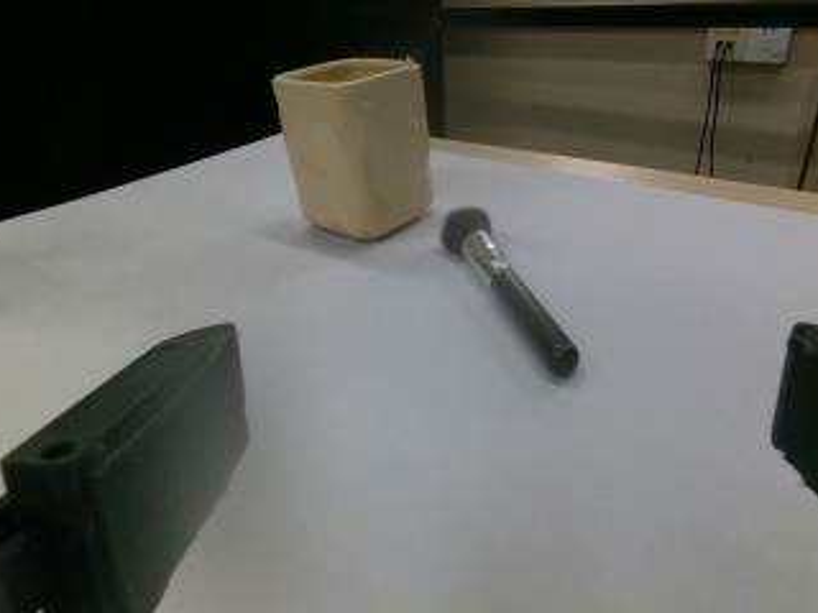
Question: Which of the cup seen at column 354, row 105 or the black handle seen at column 561, row 353 survives longer if the picture is cropped upward from its bottom?
Answer: the cup

Question: If a robot misplaced the black handle seen at column 561, row 353 onto the cup seen at column 354, row 105's location, which direction in the image fixes it, left or right?
Answer: right

Question: For someone facing the camera, would it be right to tell them the black handle seen at column 561, row 353 is on their right compared to the cup seen at column 354, row 105?
Answer: no

Question: If you read the image row by row starting at the bottom edge, which of the black handle seen at column 561, row 353 or the cup seen at column 354, row 105 comes up first?
Answer: the black handle

